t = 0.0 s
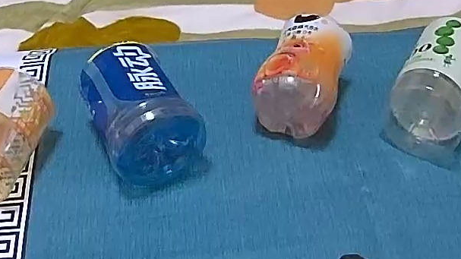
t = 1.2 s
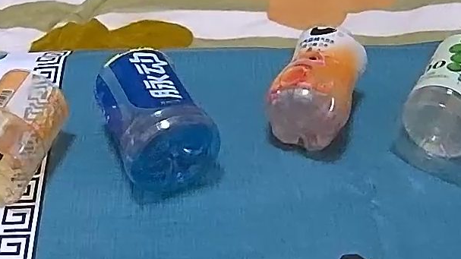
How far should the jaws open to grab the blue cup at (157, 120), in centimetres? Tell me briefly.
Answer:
The breadth of the blue cup at (157, 120) is about 6.2 cm.
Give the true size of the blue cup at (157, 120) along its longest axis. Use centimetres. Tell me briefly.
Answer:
The span of the blue cup at (157, 120) along its longest direction is 10.4 cm.
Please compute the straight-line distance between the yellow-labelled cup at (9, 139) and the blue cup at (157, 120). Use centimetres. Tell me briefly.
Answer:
The yellow-labelled cup at (9, 139) and the blue cup at (157, 120) are 9.6 cm apart.
